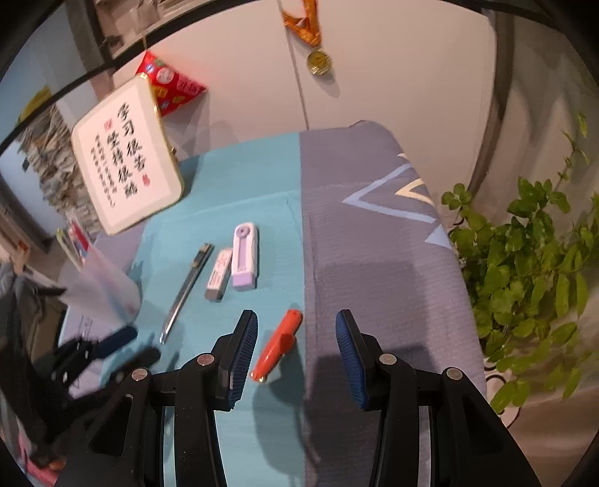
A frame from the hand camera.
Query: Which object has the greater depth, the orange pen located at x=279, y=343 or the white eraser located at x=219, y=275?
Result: Comparing the orange pen located at x=279, y=343 with the white eraser located at x=219, y=275, the object at greater depth is the white eraser.
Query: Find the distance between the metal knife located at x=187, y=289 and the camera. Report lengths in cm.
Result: The estimated depth of the metal knife located at x=187, y=289 from the camera is 22.8cm.
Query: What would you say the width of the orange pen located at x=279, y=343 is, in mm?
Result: A gripper closing on the orange pen located at x=279, y=343 needs an opening of about 18mm.
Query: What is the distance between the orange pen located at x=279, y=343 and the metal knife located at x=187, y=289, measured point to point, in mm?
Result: The direct distance between the orange pen located at x=279, y=343 and the metal knife located at x=187, y=289 works out to 123mm.
